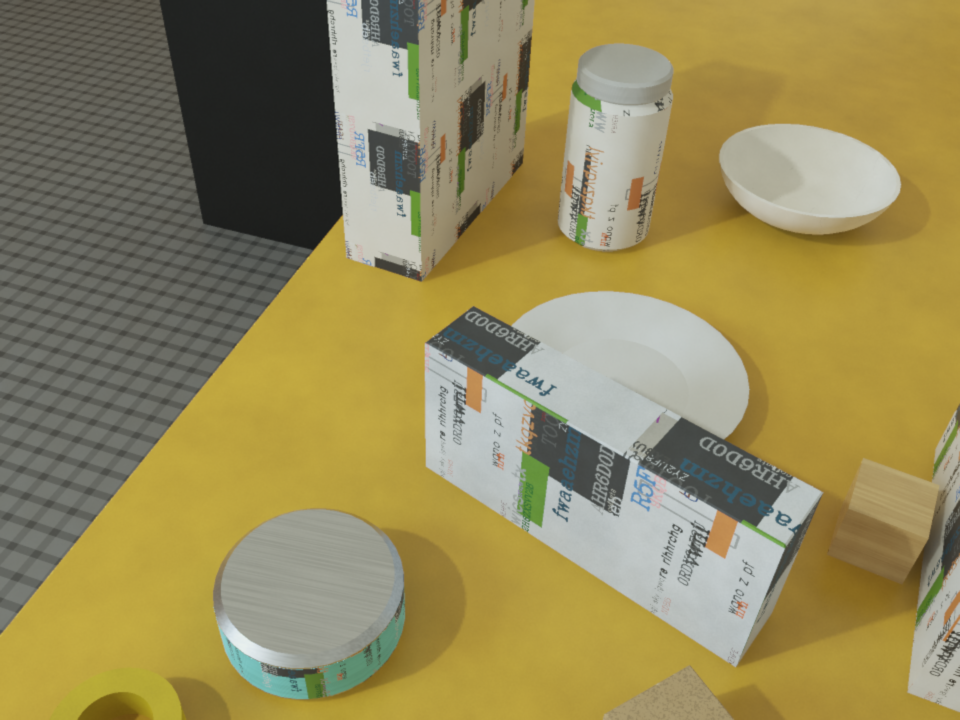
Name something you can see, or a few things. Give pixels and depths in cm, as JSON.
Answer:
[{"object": "jar", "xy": [614, 145], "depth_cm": 61.5}, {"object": "box", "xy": [614, 481], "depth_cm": 42.5}]

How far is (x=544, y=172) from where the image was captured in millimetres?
754

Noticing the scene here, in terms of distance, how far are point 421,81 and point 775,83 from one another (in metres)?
0.463

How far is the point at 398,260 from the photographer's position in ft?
2.104

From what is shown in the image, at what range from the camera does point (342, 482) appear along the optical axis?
1.687ft

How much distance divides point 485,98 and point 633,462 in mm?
330

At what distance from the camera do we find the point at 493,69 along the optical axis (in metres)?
0.643

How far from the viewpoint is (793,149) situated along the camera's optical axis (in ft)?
2.473

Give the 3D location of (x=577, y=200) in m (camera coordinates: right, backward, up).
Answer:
(0.067, -0.655, 0.109)

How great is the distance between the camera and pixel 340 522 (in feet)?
1.479

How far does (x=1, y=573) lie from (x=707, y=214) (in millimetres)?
1164

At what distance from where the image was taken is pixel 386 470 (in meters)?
0.521

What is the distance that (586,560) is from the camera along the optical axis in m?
0.472

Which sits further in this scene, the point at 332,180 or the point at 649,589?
the point at 332,180

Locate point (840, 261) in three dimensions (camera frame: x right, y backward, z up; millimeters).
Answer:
(257, -679, 70)

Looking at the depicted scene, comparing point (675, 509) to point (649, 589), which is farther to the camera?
point (649, 589)

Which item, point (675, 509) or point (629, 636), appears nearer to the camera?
point (675, 509)

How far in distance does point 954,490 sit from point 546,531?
0.201 meters
